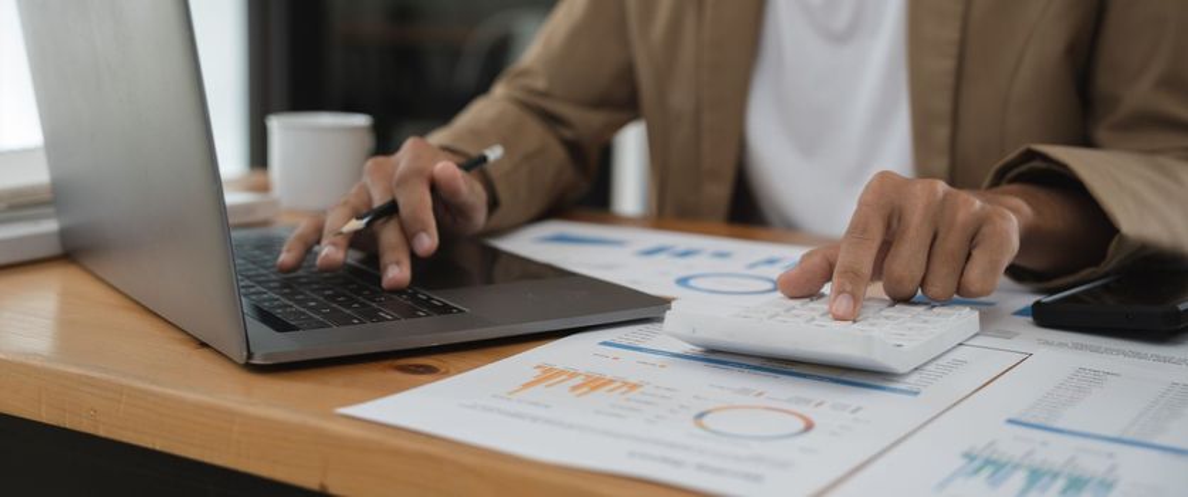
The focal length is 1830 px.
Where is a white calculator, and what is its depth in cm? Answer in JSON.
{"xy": [826, 334], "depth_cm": 98.8}
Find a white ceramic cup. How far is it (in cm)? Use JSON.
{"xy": [317, 156], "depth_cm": 157.9}
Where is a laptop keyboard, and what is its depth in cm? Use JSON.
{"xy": [318, 291], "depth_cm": 114.4}
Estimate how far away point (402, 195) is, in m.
1.260
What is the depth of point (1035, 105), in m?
1.482
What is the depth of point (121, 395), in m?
0.975
